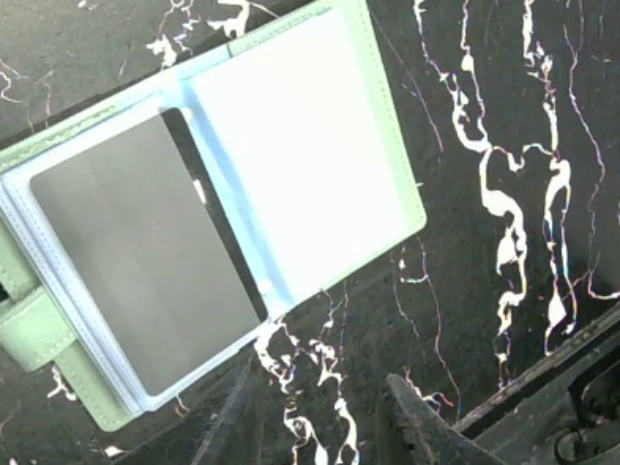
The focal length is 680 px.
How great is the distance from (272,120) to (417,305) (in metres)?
0.122

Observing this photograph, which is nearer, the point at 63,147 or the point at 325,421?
the point at 63,147

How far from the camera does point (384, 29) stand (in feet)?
0.922

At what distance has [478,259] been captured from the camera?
336mm

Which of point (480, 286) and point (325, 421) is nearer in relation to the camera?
point (325, 421)

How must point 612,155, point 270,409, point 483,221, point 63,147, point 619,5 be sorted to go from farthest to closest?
point 612,155, point 619,5, point 483,221, point 270,409, point 63,147

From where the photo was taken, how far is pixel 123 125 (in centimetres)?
22.0

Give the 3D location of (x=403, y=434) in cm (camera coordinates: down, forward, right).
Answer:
(3.1, 10.1, 1.4)

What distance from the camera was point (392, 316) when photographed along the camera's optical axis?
31.2 cm

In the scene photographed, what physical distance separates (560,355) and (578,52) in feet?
0.551

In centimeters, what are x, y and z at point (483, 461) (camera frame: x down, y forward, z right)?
(3.1, 9.0, 2.4)

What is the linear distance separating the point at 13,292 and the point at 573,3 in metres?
0.283

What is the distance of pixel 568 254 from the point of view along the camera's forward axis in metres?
0.375

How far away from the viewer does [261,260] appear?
259 millimetres

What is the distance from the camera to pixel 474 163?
32.1 cm

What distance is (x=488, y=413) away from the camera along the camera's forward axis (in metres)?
0.366

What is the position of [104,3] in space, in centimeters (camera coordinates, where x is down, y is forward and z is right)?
(-7.1, 22.0, -6.4)

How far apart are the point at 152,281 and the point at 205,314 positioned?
0.024 metres

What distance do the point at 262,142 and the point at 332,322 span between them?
0.291ft

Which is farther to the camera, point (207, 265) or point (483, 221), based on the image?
point (483, 221)

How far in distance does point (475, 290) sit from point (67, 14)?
0.727ft

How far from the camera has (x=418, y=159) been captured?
0.302 m

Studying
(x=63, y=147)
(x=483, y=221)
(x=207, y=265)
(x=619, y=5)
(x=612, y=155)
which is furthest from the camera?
(x=612, y=155)
